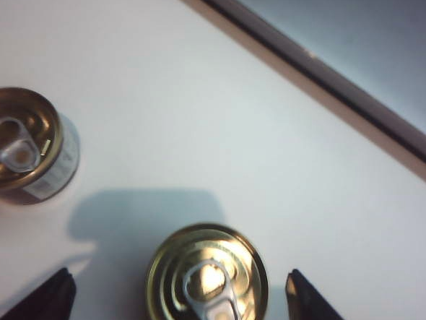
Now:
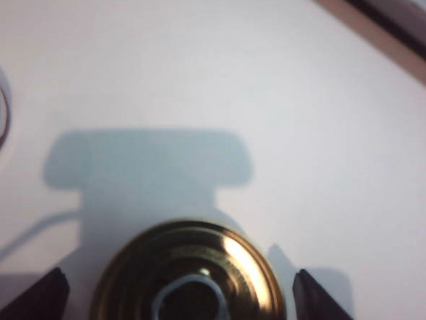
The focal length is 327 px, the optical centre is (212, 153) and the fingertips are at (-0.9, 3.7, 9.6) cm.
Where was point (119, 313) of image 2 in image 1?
[162, 284]
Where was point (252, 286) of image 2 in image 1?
[247, 269]
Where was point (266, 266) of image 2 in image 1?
[256, 257]
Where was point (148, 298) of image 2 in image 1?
[180, 275]
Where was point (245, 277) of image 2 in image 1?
[243, 262]
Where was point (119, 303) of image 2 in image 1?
[162, 278]
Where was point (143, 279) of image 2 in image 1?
[177, 263]
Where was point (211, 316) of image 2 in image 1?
[221, 288]
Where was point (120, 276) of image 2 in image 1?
[163, 260]
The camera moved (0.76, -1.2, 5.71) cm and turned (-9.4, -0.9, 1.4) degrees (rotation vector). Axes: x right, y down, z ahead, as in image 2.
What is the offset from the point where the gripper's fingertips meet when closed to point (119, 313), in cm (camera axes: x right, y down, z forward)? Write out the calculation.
Same point in image 1: (162, 284)
Lens distortion: small
With the camera's turn undone = (162, 284) rotated by (9.4, 0.9, -1.4) degrees = (172, 226)
Disparity in y = 226 - 313 = -87 px
Pixels from centre = 226 - 153 = 73 px
Depth = (focal length * move down - pixels from centre * move ahead) / disparity = (327 * (-1.2) - 73 * 5.71) / (-87) = (-392.4 - 416.83) / (-87) = -809.23 / (-87) = 9.3 cm
Right of the camera = (x - centre x) * depth / focal length = (119 - 212) * 9.3 / 327 = -2.6 cm
Down from the camera = (y - centre y) * depth / focal length = (313 - 153) * 9.3 / 327 = 4.6 cm
From the fingertips = (right, down, depth) - fingertips = (-2.6, 4.6, 9.3) - (-0.9, 3.7, 9.6) = (-1.7, 0.9, -0.3) cm
Between the fingers? yes
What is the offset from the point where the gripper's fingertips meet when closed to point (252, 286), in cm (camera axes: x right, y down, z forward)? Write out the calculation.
Same point in image 1: (247, 269)
Lens distortion: small
With the camera's turn undone = (247, 269) rotated by (9.4, 0.9, -1.4) degrees = (253, 211)
Disparity in y = 211 - 286 = -75 px
Pixels from centre = 211 - 153 = 58 px
Depth = (focal length * move down - pixels from centre * move ahead) / disparity = (327 * (-1.2) - 58 * 5.71) / (-75) = (-392.4 - 331.18) / (-75) = -723.58 / (-75) = 9.6 cm
Right of the camera = (x - centre x) * depth / focal length = (252 - 212) * 9.6 / 327 = 1.2 cm
Down from the camera = (y - centre y) * depth / focal length = (286 - 153) * 9.6 / 327 = 3.9 cm
From the fingertips = (right, down, depth) - fingertips = (1.2, 3.9, 9.6) - (-0.9, 3.7, 9.6) = (2.1, 0.2, 0.0) cm
Between the fingers? maybe
